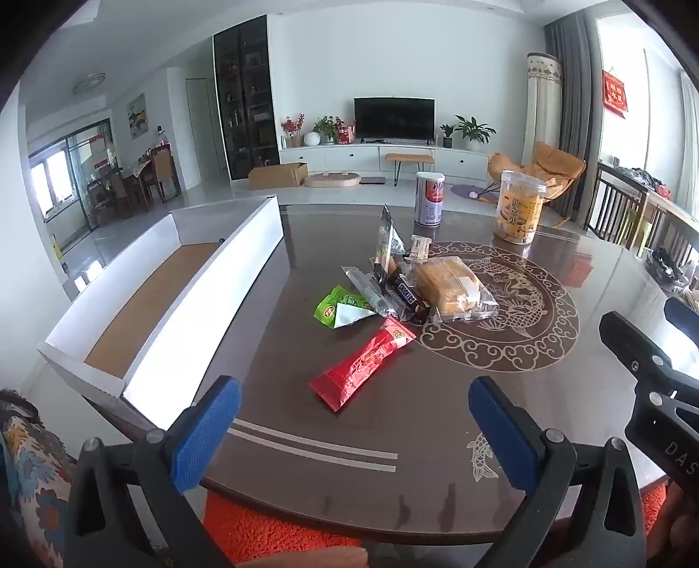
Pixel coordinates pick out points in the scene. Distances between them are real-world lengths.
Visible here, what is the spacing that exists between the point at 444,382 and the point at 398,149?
290.4cm

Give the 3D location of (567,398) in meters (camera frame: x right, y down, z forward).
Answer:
(0.280, 0.129, 0.251)

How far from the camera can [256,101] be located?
2.49 metres

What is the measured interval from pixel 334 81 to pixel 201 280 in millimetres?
3226

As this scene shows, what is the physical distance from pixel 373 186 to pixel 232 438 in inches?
107.93

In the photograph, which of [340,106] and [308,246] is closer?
[308,246]

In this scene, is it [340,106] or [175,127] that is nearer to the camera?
[340,106]

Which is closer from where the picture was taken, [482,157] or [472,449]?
[472,449]

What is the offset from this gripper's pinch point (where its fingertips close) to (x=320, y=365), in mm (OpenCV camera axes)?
(-42, 48, 201)

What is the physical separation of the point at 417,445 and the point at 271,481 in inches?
6.03

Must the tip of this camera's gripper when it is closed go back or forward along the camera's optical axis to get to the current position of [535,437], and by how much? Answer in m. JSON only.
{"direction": "back", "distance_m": 0.069}

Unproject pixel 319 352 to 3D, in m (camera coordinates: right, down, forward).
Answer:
(-0.045, 0.070, 0.347)

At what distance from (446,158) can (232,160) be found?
274.0 centimetres

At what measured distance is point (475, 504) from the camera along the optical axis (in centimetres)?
18.3

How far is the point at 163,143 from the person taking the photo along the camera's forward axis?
299.0 centimetres

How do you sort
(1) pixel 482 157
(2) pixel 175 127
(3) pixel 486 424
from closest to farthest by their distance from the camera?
(3) pixel 486 424, (1) pixel 482 157, (2) pixel 175 127

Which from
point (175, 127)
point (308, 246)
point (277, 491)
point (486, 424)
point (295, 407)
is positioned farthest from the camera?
point (175, 127)

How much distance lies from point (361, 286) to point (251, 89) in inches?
137.11

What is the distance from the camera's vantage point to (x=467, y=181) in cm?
262.3

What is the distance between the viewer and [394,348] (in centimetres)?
32.7

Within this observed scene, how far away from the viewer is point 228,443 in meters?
0.24

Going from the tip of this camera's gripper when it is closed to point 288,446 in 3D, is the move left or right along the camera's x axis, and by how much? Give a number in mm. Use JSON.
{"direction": "left", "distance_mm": 68}

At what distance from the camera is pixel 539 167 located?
1808 millimetres

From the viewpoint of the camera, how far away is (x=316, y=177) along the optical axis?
281.4cm

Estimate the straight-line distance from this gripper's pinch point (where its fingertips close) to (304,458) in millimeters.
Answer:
173

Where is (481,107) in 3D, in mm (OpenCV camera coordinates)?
(1427, -2150, 2181)

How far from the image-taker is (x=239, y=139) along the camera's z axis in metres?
2.85
